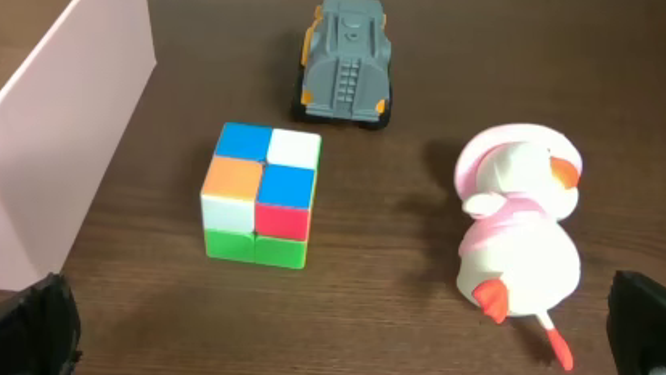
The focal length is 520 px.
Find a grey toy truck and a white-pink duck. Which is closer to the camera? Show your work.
Grey toy truck: at (349, 63), depth ≈ 29.5 cm
White-pink duck: at (518, 226), depth ≈ 24.0 cm
Compare the depths: 24.0 < 29.5
Closer to the camera: white-pink duck
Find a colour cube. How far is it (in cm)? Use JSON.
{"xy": [264, 192], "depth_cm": 23.7}
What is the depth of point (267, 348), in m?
0.233
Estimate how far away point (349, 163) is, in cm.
32.5
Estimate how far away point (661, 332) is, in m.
0.078
